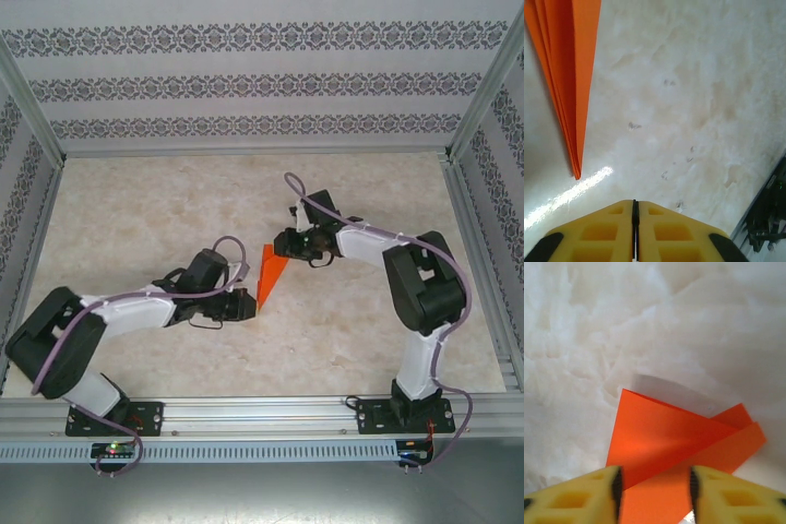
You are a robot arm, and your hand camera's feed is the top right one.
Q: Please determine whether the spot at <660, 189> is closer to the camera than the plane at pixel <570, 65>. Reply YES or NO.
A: NO.
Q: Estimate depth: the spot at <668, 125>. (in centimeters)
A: Roughly 18.7 centimeters.
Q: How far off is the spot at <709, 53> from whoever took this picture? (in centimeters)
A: Somewhere near 23.0 centimeters.
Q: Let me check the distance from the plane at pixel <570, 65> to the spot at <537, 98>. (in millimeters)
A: Around 26 millimeters.
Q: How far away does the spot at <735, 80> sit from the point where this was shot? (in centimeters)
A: 27.8 centimeters or so.
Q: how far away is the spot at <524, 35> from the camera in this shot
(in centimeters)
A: Roughly 10.2 centimeters from the viewpoint.
